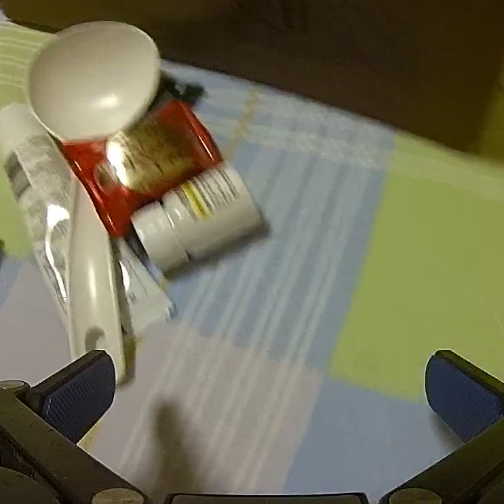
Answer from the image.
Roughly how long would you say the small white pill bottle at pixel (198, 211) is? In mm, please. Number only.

46

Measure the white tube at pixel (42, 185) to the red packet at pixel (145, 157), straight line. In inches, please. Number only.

2.0

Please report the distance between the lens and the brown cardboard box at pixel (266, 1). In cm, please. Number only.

20.3

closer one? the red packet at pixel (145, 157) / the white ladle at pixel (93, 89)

red packet

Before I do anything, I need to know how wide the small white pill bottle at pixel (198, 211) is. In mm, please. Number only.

30

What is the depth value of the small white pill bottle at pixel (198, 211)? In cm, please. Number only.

19.1

